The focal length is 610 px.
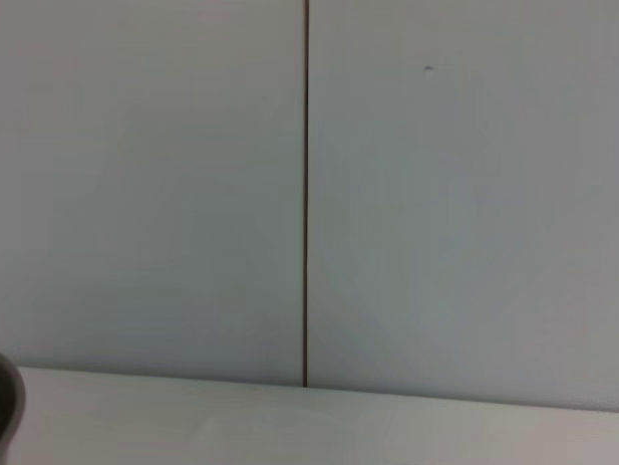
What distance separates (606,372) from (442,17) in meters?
0.250

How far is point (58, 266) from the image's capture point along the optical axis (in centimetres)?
43.2

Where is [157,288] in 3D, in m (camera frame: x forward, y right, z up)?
(0.425, -0.106, -0.039)

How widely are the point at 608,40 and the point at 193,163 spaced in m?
0.259

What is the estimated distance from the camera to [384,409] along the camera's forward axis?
0.400 metres

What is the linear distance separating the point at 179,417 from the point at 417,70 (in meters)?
0.260

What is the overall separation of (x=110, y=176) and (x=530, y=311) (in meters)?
0.290

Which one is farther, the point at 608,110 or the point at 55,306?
the point at 55,306

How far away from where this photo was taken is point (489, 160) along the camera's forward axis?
0.372 meters

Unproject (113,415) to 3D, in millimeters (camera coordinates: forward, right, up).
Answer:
(388, -123, -115)

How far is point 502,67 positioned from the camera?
35.7 centimetres

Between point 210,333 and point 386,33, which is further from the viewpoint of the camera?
point 210,333

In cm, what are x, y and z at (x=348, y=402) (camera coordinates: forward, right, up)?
(40.9, 2.6, -11.4)

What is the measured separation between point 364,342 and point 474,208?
117 millimetres

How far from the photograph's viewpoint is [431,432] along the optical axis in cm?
37.1

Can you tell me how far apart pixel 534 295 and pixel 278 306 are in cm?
16.8

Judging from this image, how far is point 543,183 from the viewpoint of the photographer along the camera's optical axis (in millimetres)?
372

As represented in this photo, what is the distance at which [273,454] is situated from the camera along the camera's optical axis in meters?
0.343

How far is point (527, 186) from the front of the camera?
1.226 feet

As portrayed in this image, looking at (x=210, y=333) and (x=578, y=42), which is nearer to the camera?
(x=578, y=42)

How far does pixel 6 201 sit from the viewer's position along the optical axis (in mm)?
426
